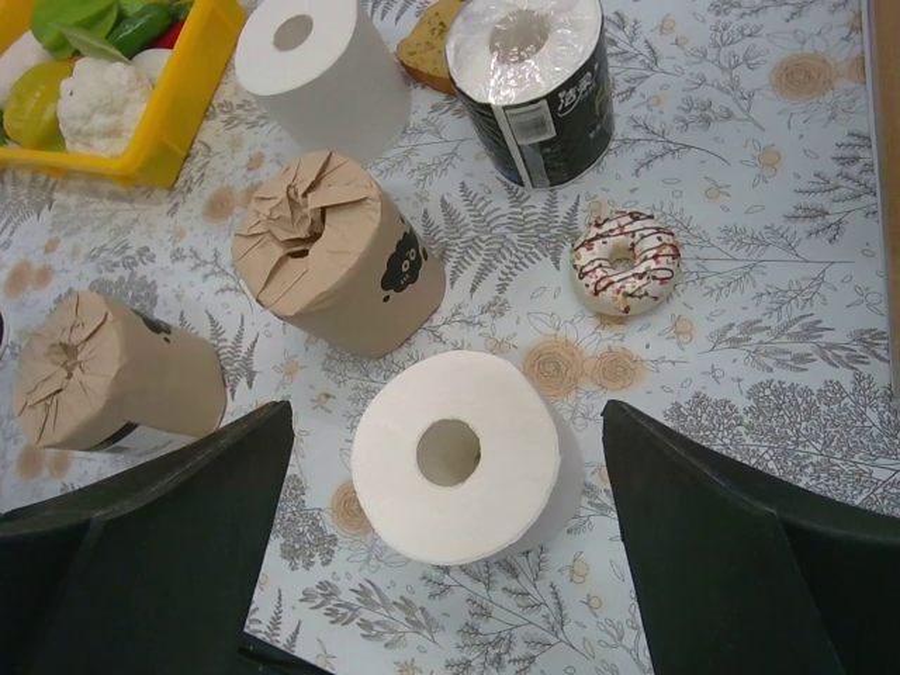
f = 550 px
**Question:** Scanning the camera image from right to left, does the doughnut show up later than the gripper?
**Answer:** No

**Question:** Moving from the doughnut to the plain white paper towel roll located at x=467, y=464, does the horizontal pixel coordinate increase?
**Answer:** No

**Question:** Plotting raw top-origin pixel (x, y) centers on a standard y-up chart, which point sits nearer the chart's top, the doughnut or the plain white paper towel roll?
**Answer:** The plain white paper towel roll

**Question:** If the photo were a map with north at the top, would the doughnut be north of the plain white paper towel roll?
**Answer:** Yes

